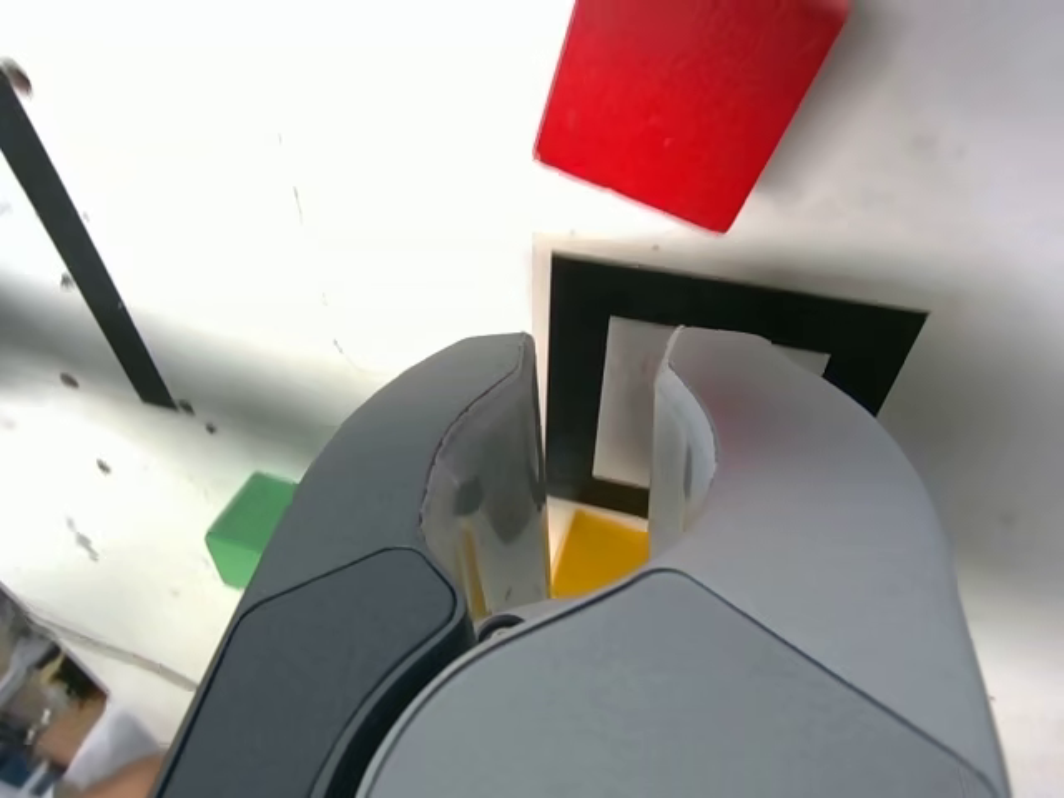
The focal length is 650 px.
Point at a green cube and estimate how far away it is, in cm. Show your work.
Position in the image: (238, 536)
Edges: (220, 573), (270, 475)
Span in the image = √((270 − 220)² + (573 − 475)²) = 110 px
True span ≈ 4.7 cm
Distance = focal length × true span ÷ span in the image = 650 × 4.7 ÷ 110 = 27.8 cm
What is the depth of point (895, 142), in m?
0.138
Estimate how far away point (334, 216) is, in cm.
19.4
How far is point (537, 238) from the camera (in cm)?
17.9
